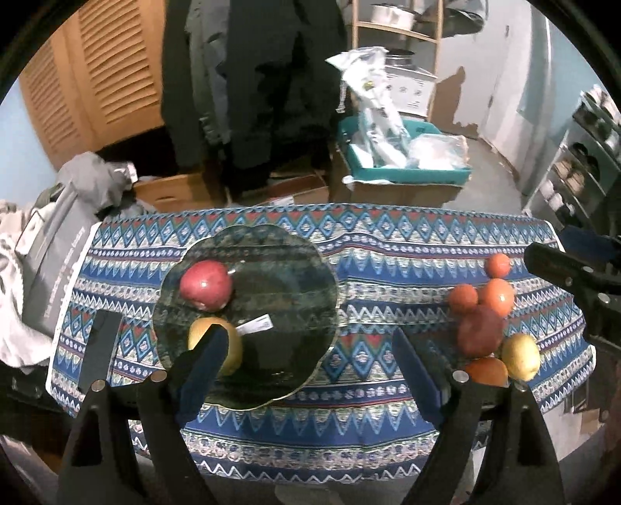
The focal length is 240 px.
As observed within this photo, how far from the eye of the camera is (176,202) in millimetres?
809

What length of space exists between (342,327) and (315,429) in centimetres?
13.0

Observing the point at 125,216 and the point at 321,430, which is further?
the point at 125,216

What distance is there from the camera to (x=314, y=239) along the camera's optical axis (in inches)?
14.71

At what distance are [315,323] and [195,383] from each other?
0.24 metres

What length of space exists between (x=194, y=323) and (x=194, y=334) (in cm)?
1.7

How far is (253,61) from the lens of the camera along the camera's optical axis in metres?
0.35

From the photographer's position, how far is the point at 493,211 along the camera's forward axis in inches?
38.25

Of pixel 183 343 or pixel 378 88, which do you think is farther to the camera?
pixel 378 88

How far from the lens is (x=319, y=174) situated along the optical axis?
2.622 feet

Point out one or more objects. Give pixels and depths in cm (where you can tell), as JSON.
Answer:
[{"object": "patterned tablecloth", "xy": [388, 248], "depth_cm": 35.6}, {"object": "yellow-green pear", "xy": [233, 342]}, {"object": "red apple", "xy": [206, 285], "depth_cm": 27.8}, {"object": "dark glass plate", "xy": [295, 272]}]

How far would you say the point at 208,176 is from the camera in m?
0.76

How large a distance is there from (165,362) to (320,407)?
7.80 inches

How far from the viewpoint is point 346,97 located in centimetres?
48.8

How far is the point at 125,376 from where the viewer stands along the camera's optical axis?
25.1 cm

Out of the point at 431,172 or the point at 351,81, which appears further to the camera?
the point at 431,172

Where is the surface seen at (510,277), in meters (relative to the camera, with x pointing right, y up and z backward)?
(0.393, -0.029, -0.340)

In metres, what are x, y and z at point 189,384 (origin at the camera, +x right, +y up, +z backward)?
(-0.042, -0.043, -0.068)
